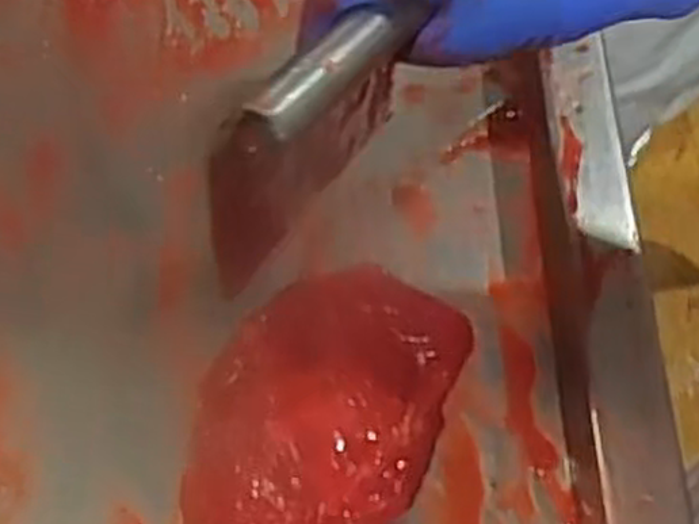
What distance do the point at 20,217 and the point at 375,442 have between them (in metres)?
0.254

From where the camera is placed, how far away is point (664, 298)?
1379 mm

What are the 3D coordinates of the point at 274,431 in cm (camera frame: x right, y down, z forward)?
(-3.5, 7.8, 47.8)

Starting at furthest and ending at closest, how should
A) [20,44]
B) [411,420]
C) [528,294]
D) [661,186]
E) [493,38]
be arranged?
[661,186] > [20,44] > [528,294] > [411,420] > [493,38]

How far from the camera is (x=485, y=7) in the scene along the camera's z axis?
384 millimetres

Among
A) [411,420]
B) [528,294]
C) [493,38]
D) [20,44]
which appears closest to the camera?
[493,38]

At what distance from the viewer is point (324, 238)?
55.2 cm

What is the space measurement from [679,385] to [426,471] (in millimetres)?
912

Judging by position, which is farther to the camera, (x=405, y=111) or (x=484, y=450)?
(x=405, y=111)

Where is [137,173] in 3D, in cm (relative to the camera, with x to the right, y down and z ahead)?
(-12.4, -5.2, 59.3)

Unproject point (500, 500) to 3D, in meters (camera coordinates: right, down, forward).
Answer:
(0.072, 0.113, 0.496)

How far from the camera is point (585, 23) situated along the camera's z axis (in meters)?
0.388

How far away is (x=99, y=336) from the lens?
55.0cm

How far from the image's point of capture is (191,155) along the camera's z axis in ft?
1.948

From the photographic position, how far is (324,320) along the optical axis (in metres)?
0.513

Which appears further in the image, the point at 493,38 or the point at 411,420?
the point at 411,420

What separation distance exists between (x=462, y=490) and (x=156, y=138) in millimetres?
271

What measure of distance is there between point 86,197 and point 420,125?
199 millimetres

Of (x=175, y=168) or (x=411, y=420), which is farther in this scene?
(x=175, y=168)

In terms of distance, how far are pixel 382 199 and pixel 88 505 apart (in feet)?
0.730

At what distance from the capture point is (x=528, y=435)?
51.3cm

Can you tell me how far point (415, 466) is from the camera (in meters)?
0.485

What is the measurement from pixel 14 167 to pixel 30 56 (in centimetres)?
8.3
